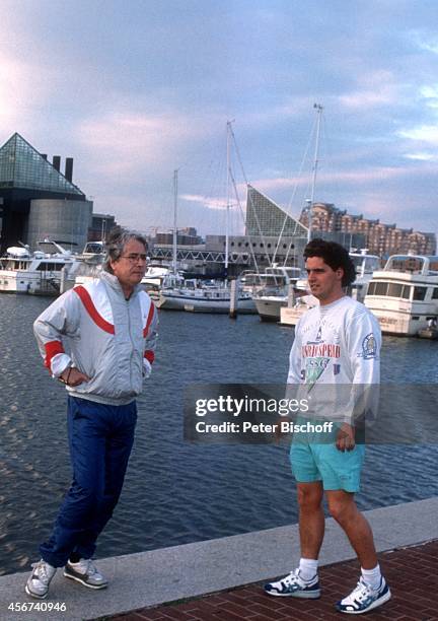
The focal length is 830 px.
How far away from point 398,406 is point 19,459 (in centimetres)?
1001

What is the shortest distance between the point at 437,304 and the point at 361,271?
14.2m

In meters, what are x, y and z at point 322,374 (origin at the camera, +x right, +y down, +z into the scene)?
(0.56, 0.35, 4.52)

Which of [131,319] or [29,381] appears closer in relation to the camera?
[131,319]

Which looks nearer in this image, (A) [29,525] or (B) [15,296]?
(A) [29,525]

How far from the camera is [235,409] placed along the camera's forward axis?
5.61 metres

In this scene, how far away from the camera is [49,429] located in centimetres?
1403

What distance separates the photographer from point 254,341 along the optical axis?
38.8 meters

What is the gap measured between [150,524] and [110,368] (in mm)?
4674

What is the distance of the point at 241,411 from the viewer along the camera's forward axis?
5.60m

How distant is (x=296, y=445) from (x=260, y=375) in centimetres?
2109

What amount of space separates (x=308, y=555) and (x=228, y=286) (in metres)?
72.3

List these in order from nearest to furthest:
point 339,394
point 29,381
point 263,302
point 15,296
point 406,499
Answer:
point 339,394 → point 406,499 → point 29,381 → point 263,302 → point 15,296

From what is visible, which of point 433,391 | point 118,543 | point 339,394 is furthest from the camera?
point 433,391

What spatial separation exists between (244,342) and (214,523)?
29.2 metres

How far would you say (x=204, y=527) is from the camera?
8.70 metres

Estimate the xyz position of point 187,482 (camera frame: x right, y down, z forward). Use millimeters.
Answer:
(-404, 2174, 10539)

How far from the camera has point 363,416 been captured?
4477 mm

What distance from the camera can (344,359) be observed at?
4461 millimetres

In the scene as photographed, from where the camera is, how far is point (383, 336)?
43.1 meters

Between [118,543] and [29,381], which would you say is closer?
[118,543]

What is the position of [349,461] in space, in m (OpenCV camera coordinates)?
(0.69, 0.80, 4.40)

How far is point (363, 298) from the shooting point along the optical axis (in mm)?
51188
